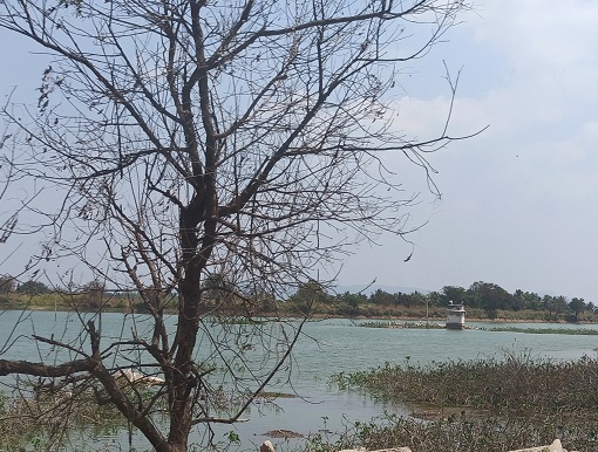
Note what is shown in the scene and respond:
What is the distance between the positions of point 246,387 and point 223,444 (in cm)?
989

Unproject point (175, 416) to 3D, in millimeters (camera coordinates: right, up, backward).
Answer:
(-993, -1534, -7367)

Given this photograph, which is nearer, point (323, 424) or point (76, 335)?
point (76, 335)

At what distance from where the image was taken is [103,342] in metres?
7.72

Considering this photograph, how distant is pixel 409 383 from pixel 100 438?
12160 millimetres

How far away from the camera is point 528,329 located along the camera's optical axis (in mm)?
74587

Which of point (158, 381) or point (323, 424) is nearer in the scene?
point (158, 381)

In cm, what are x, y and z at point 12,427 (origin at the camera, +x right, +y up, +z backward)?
(-254, -179, -819)

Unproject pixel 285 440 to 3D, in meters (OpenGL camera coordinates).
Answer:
(-0.26, -4.28, -18.12)

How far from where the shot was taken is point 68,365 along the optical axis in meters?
7.07

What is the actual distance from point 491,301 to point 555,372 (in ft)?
129

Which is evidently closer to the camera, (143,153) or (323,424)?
(143,153)

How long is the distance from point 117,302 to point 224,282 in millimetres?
845

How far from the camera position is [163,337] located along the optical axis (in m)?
7.08

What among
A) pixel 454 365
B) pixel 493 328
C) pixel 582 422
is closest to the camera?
pixel 582 422

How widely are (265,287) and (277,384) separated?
199cm

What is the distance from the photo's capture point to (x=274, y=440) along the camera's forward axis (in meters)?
18.1

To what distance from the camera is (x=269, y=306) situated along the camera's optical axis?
7.21m

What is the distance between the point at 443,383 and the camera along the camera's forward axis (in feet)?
84.5

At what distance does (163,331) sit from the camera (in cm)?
705

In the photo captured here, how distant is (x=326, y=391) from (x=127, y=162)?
19369mm

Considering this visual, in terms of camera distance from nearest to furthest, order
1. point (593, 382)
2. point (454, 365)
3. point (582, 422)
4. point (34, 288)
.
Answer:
1. point (34, 288)
2. point (582, 422)
3. point (593, 382)
4. point (454, 365)

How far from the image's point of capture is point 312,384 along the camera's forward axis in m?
27.2
